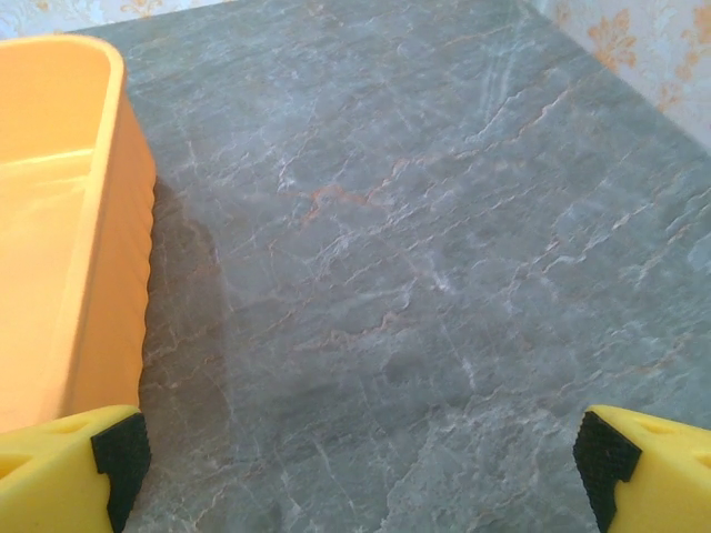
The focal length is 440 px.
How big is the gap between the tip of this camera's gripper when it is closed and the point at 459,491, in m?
0.072

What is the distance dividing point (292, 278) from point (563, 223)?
0.132 metres

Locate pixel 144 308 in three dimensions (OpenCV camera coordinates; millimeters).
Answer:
(-90, 19, 181)

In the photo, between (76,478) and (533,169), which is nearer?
(76,478)

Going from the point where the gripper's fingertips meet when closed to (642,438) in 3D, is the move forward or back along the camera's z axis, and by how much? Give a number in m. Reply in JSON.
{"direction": "back", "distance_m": 0.019}

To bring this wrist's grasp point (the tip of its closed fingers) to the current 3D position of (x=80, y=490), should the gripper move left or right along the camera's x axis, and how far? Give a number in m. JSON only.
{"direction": "left", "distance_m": 0.048}

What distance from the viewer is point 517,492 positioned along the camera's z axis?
0.142 meters

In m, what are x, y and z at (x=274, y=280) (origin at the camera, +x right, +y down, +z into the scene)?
(-0.039, 0.008, 0.198)

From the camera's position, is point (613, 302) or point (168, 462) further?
point (613, 302)

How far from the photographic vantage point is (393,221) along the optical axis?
214mm

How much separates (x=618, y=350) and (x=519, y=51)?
22.6 centimetres

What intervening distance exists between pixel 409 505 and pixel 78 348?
0.110m

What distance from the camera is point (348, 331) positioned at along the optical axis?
7.10 inches

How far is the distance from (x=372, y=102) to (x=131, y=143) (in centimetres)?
14.6

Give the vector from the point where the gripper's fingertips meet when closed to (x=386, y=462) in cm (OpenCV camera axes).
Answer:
(0.9, 3.4, 5.6)

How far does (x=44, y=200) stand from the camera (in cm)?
23.0

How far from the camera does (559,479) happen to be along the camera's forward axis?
143 mm

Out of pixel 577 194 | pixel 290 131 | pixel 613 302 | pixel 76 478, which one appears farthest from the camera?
pixel 290 131

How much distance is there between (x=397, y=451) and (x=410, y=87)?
0.225 m

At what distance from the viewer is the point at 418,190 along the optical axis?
0.226 metres

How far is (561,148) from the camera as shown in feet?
0.788

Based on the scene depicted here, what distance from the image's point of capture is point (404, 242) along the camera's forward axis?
0.206 metres

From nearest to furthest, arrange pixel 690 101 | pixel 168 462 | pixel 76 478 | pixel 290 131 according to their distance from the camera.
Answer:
pixel 76 478, pixel 168 462, pixel 290 131, pixel 690 101

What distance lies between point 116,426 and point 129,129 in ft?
0.495

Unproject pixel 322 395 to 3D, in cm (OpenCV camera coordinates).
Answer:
(-1.4, 5.1, 16.5)

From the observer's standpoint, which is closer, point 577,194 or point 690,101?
point 577,194

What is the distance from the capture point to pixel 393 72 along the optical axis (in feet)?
0.965
